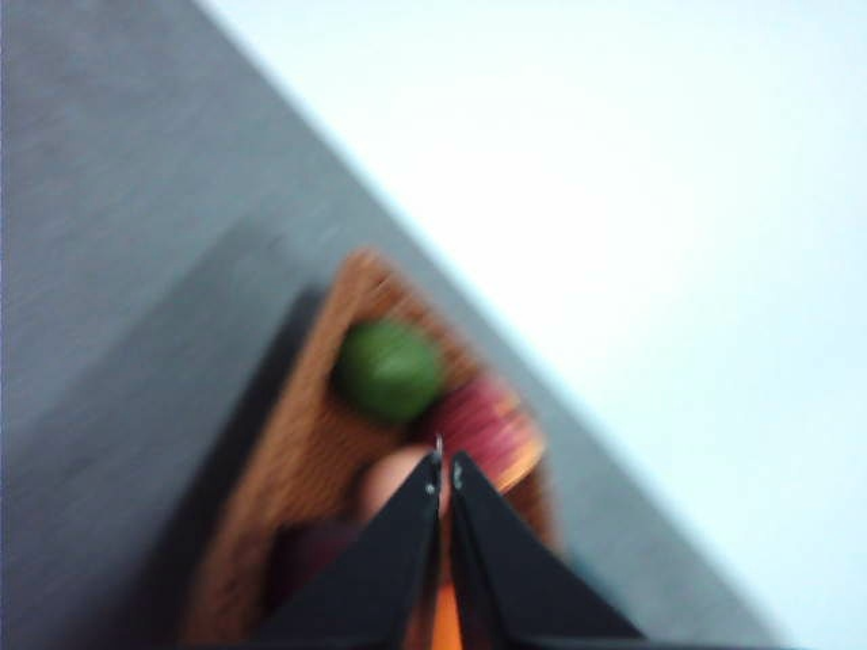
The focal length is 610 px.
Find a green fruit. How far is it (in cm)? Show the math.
Position in the image: (389, 366)
Edge pixels: (371, 415), (409, 327)
Span in pixels = √((409 - 371)² + (415 - 327)²) = 96 px
Real span ≈ 5.7 cm
Depth = focal length · real span / span in pixels = 610 · 5.7 / 96 = 36.2 cm
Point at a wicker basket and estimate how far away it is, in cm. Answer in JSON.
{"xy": [335, 443], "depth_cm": 34.3}
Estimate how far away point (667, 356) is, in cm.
81.6
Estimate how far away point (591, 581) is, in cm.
53.1
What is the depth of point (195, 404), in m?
0.29
